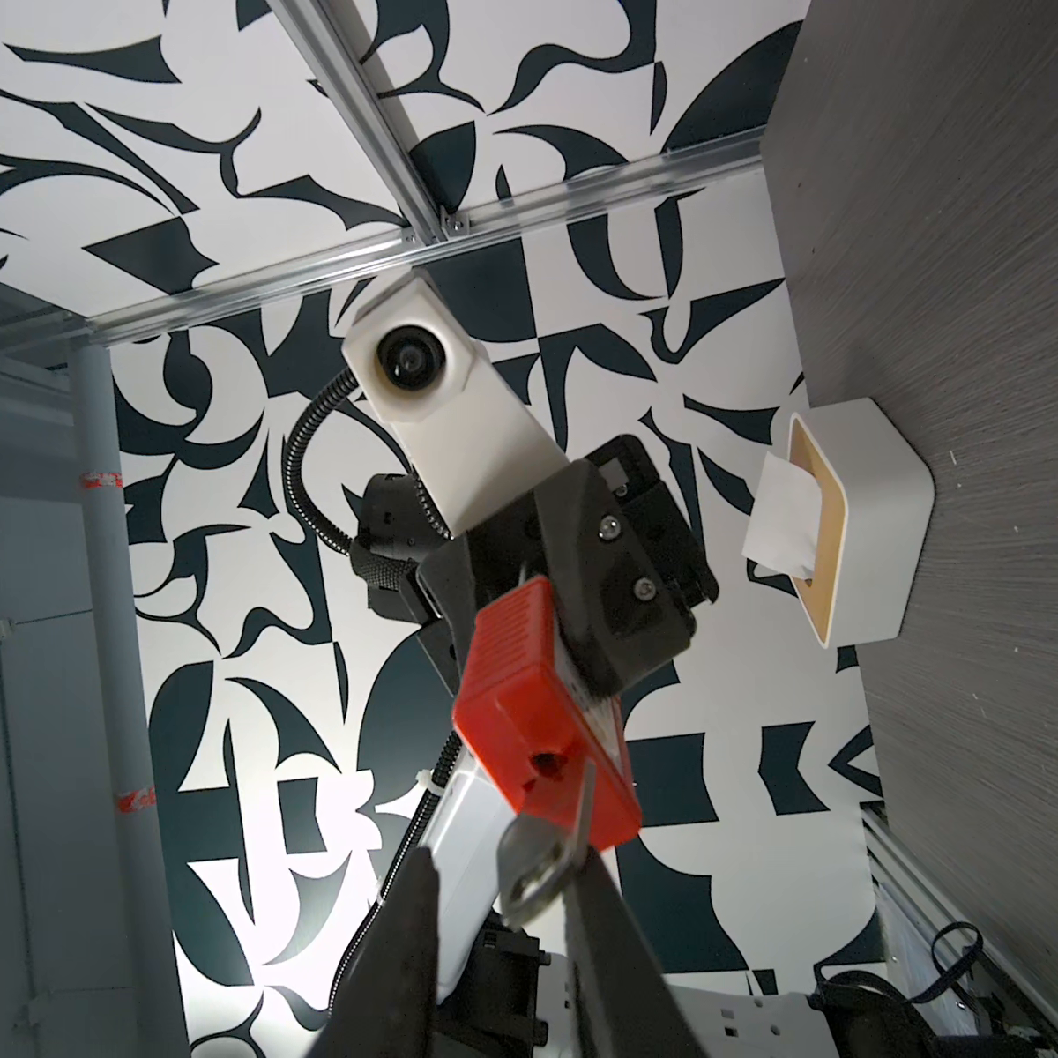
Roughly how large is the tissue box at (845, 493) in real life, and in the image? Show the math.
Physical size ≈ 19.7 cm
Opposite edges: (810, 627), (871, 400)
Size in the image = √((871 - 810)² + (627 - 400)²) = 235 px
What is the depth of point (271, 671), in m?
0.82
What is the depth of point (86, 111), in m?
0.53
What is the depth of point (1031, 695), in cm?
35.5
